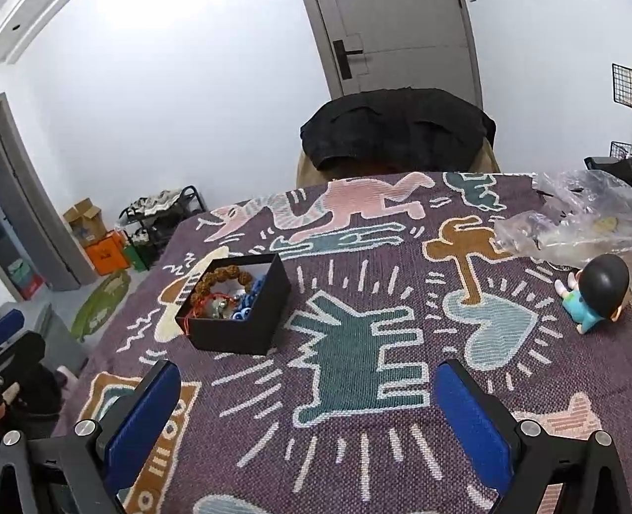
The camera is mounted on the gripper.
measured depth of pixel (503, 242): 34.8 cm
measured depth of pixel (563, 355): 22.1 cm
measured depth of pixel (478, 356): 26.0 cm
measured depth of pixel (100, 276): 236.0 cm
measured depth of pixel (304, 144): 75.1 cm
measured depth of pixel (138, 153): 181.5 cm
